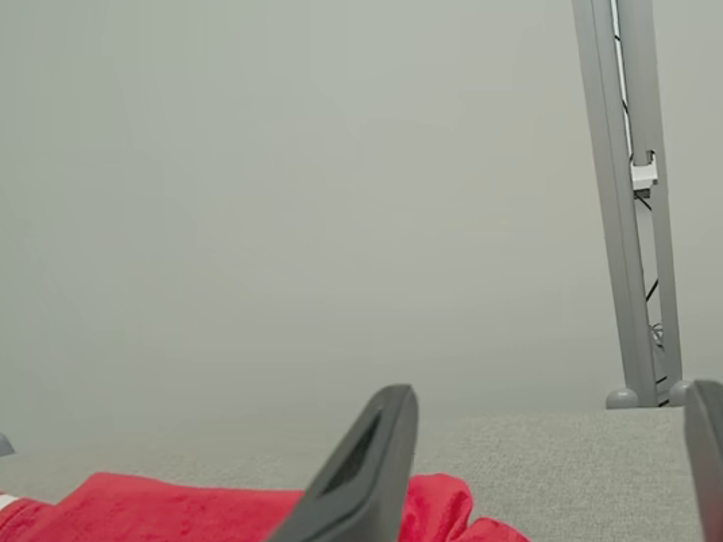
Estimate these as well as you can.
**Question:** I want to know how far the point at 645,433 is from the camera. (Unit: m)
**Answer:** 0.397 metres

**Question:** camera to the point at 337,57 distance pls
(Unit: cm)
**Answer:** 72.1 centimetres

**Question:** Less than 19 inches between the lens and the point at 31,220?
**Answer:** nope

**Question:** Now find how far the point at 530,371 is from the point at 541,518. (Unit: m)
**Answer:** 0.427 metres

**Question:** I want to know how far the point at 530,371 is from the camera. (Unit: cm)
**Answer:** 74.9 centimetres

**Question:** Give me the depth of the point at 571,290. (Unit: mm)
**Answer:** 695 millimetres

